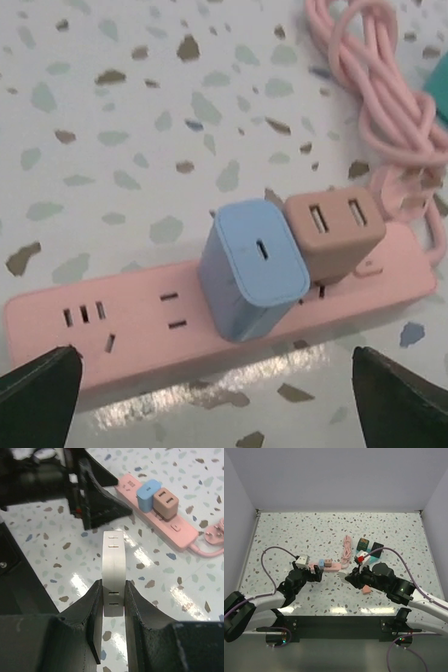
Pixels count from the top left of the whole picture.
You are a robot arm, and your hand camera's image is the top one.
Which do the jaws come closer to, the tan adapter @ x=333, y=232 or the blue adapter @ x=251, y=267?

the blue adapter

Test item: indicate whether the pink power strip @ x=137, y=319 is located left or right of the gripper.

left

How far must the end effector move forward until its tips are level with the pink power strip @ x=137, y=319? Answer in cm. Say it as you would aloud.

four centimetres

